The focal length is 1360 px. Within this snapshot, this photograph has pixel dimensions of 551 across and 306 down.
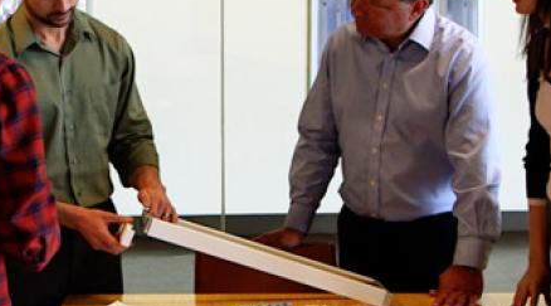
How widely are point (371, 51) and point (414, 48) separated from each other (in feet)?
0.41

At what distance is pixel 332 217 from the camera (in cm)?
662

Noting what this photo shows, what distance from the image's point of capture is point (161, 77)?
6.41 m

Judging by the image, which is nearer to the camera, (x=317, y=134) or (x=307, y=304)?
(x=307, y=304)

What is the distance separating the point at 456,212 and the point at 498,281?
3274 mm

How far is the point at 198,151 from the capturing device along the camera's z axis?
6.47m

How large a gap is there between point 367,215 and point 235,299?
1.99ft

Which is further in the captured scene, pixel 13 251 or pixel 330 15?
pixel 330 15

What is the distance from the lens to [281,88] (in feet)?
21.2

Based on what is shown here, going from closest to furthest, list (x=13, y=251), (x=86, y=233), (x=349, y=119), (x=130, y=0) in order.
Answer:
(x=13, y=251), (x=86, y=233), (x=349, y=119), (x=130, y=0)

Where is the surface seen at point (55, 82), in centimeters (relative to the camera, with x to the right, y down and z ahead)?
(-57, -18, 355)

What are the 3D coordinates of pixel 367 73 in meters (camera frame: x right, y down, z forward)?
(0.25, -0.21, 3.68)

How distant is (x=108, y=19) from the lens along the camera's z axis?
20.8ft

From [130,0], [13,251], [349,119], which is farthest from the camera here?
[130,0]

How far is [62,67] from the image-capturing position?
357cm

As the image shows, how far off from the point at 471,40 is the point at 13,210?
1.64 meters

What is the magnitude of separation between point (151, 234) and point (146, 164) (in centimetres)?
67

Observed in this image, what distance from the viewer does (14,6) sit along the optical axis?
6.17 meters

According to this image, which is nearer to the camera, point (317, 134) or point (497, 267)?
point (317, 134)

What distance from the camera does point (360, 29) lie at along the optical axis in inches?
141

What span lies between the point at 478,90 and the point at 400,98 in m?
0.22

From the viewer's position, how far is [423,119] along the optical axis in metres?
3.58

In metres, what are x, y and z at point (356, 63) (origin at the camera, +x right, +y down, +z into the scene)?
(0.22, -0.24, 3.71)
